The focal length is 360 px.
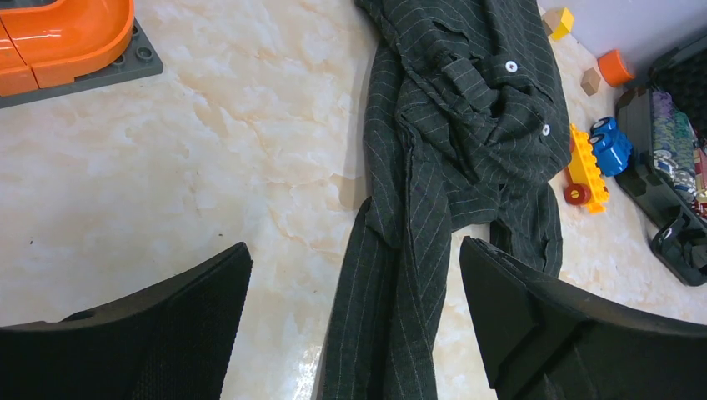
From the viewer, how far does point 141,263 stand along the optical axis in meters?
0.194

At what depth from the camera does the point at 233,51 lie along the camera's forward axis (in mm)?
260

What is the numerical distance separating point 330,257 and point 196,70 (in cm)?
15.6

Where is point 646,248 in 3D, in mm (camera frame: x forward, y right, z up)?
(536, 433, -73)

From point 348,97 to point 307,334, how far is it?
191mm

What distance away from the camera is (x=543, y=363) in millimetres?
85

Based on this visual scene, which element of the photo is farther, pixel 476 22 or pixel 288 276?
pixel 476 22

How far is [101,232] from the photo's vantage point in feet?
0.617

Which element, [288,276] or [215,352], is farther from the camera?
[288,276]

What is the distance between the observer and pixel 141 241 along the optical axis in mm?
197

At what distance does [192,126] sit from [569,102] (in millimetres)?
532

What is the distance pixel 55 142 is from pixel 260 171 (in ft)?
0.359

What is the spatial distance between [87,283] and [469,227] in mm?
288

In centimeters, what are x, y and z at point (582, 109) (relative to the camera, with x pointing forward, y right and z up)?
(55.5, 34.6, 14.1)

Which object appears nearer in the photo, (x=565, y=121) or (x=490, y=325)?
(x=490, y=325)

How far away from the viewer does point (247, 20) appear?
0.898 feet

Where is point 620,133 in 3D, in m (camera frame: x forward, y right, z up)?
(0.512, 0.376, 0.095)

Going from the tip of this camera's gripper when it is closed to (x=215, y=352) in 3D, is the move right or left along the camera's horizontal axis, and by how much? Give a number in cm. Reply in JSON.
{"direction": "left", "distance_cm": 4.4}

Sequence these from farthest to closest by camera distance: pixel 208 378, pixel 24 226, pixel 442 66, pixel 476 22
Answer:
pixel 476 22 → pixel 442 66 → pixel 24 226 → pixel 208 378

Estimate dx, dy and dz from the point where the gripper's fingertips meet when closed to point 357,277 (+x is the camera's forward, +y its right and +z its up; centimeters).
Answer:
(10.9, -0.2, -3.6)

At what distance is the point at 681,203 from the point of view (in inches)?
20.37

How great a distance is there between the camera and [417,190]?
0.271 meters

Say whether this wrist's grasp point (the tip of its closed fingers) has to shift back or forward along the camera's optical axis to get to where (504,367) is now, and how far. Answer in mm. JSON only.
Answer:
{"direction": "back", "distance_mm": 42}

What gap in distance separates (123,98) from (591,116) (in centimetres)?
62.3

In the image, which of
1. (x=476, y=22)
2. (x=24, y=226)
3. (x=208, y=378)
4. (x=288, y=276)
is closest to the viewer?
(x=208, y=378)

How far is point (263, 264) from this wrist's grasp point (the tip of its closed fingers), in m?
0.103

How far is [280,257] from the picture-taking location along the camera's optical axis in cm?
23.6
